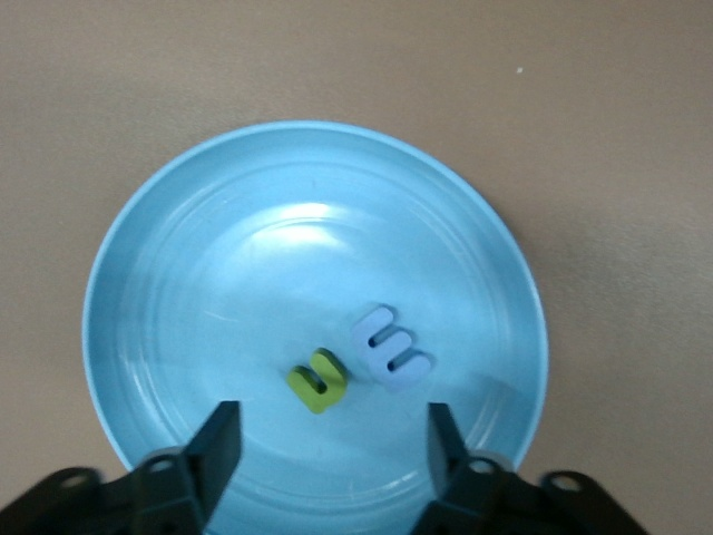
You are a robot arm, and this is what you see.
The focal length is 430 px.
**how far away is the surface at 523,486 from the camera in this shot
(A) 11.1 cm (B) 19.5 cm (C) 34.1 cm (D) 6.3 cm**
(A)

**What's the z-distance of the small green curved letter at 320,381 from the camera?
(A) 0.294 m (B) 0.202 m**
(B)

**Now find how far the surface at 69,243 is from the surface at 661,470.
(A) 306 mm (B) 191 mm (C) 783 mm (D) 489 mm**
(A)

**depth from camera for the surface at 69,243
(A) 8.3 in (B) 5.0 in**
(A)

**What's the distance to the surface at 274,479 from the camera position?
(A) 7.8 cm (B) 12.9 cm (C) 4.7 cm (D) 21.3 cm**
(D)

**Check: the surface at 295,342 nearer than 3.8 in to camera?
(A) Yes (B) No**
(B)

